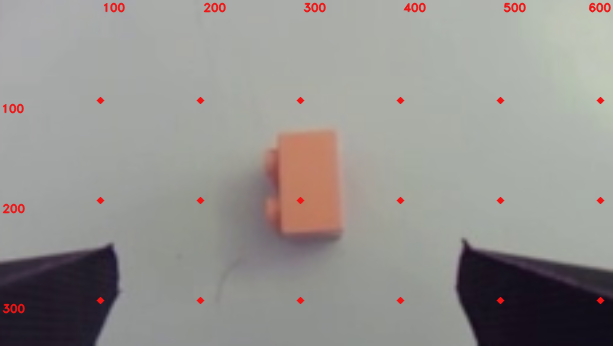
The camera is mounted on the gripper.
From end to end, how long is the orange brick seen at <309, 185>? 3.3 cm
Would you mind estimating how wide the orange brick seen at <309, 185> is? 2.1 cm
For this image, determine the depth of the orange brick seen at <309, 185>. 16.4 cm
